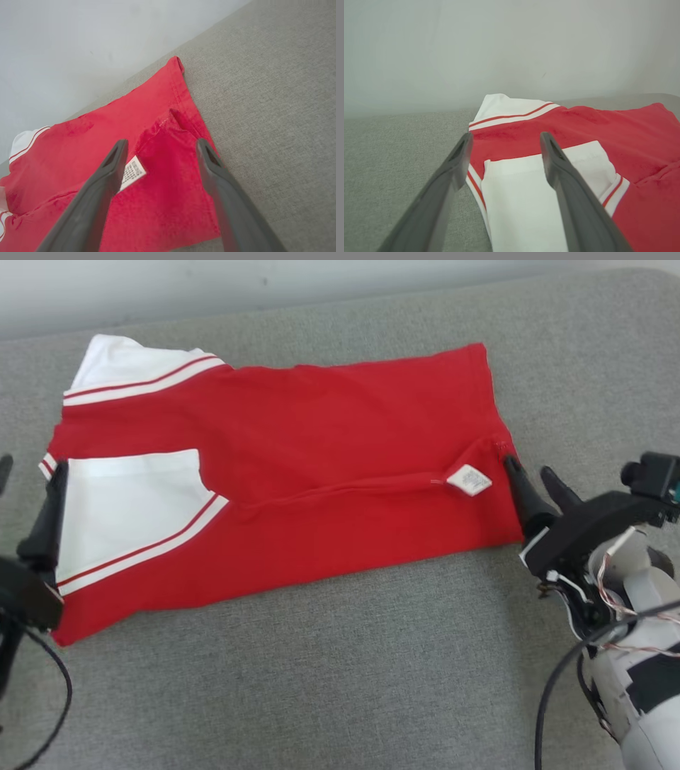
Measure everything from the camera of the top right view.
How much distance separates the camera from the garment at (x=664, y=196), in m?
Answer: Maybe 0.196 m.
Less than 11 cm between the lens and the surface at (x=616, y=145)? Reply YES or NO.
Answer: NO
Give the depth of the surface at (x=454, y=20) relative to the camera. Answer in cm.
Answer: Approximately 31.5 cm.
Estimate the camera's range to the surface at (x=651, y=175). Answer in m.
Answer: About 0.213 m.
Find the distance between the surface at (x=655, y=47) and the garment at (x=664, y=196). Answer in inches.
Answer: That's roughly 23.2 in.
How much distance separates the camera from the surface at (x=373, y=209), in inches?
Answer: Depth: 5.4 in.
